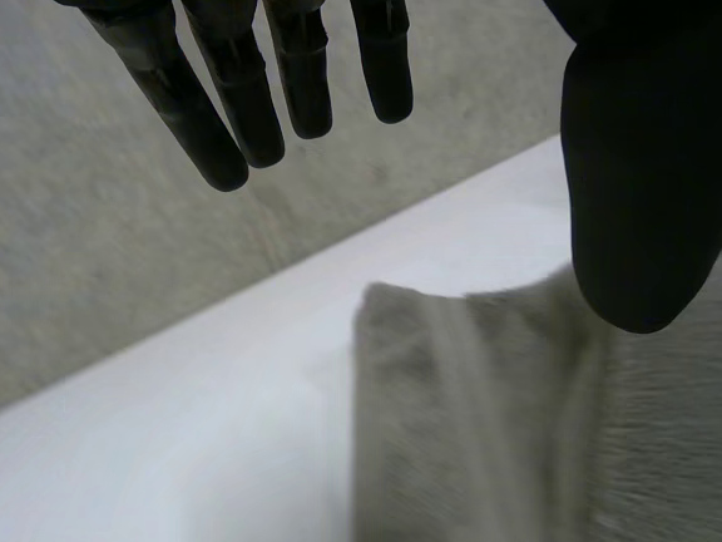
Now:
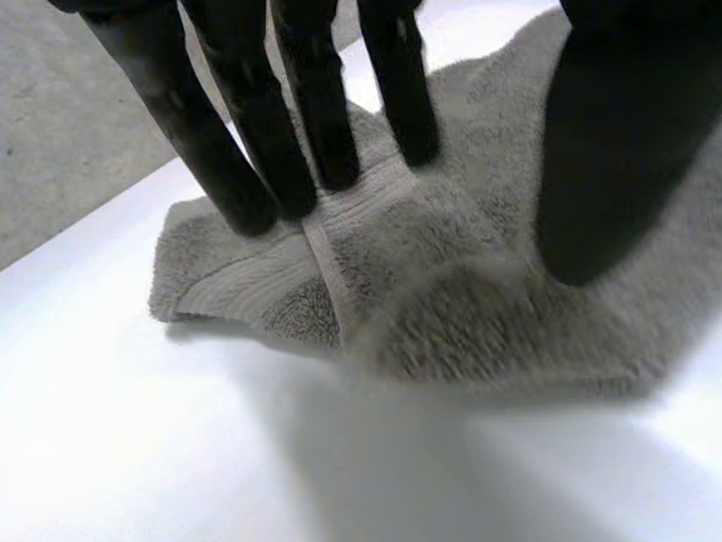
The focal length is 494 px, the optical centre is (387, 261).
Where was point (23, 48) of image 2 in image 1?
[135, 192]
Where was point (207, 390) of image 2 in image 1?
out of view
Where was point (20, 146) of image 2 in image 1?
[109, 271]
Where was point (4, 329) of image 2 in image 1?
[71, 459]
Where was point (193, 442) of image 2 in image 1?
out of view
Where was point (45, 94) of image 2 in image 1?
[142, 230]
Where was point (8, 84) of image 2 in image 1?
[115, 220]
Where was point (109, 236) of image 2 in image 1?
[175, 371]
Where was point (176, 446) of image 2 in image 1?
out of view
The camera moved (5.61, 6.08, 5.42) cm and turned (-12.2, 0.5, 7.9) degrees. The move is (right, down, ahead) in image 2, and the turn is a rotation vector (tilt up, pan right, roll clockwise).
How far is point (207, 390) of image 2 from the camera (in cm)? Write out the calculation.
Match in image 1: out of view, so can't triangulate
Depth by eye ≈ 25.6 cm
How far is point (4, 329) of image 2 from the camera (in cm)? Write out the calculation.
Match in image 1: (71, 459)
Lens distortion: small
With the camera's turn undone = (71, 459) rotated by (12.2, -0.5, -7.9) degrees = (108, 384)
Disparity in x = 108 − 4 = 104 px
Pixels from centre = 108 − 387 = -279 px
Depth = (focal length × move right − pixels from centre × move ahead) / disparity = (494 × 5.61 − (-279) × 5.42) / 104 = (2771.34 − (-1512.18)) / 104 = 4283.52 / 104 = 41.2 cm
